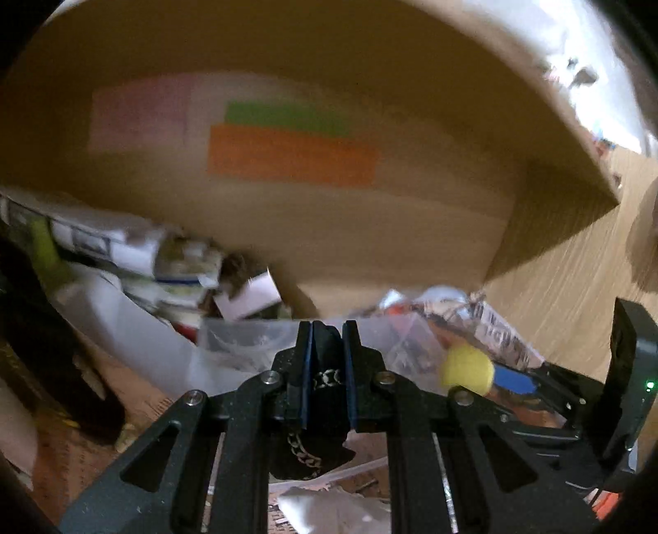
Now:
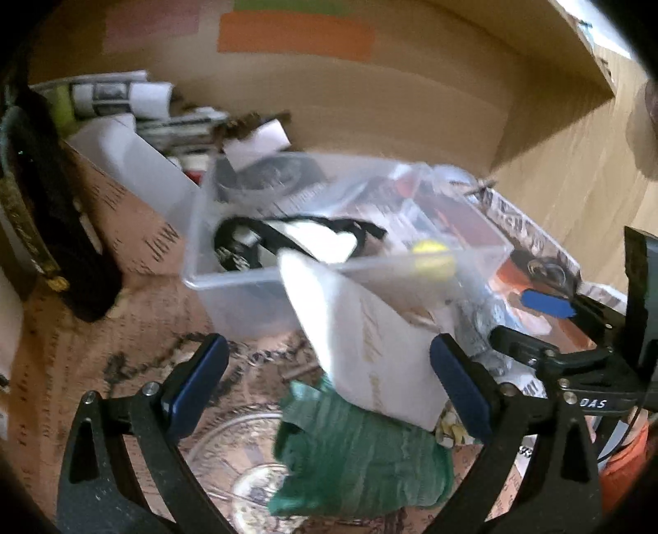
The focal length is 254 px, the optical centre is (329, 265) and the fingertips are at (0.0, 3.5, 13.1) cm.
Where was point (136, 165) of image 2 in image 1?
[128, 330]
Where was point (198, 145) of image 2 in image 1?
[187, 309]
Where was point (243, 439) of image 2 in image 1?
out of view
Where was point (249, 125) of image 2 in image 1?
[241, 274]
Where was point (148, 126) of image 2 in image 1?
[136, 285]
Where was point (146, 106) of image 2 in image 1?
[130, 267]
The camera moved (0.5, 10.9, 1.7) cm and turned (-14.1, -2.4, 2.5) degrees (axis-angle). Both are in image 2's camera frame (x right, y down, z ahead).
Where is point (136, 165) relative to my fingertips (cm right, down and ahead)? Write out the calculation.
Match in image 1: (128, 330)
Lens distortion: too large to triangulate
Depth by eye ~ 16.2 cm
Right of the camera ~ -17.0 cm
Down from the camera ~ -8.9 cm
From the fingertips = (right, down, depth) - fingertips = (-17.0, -8.9, 16.2) - (0.0, 3.5, 13.1) = (-17.0, -12.4, 3.1) cm
Would the fingertips close on that exact spot? no
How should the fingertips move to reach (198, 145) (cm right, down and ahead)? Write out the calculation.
Match in image 1: (187, 309)
Lens distortion: too large to triangulate
Depth by eye ~ 19.9 cm
Right of the camera ~ -12.5 cm
Down from the camera ~ -11.5 cm
From the fingertips = (right, down, depth) - fingertips = (-12.5, -11.5, 19.9) - (0.0, 3.5, 13.1) = (-12.5, -15.0, 6.8) cm
Would the fingertips close on that exact spot? no
